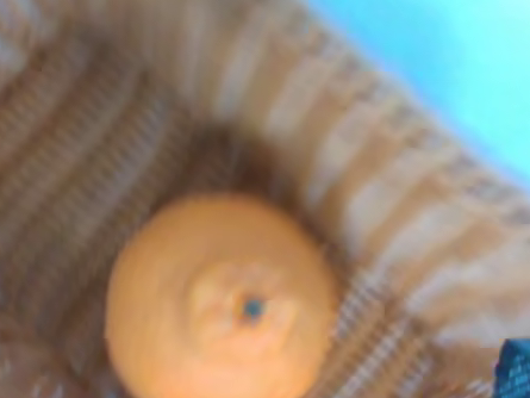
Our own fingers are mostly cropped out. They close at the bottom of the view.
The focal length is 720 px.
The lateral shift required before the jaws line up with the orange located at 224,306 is 10 millimetres right.
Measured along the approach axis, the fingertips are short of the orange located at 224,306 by 114 millimetres.
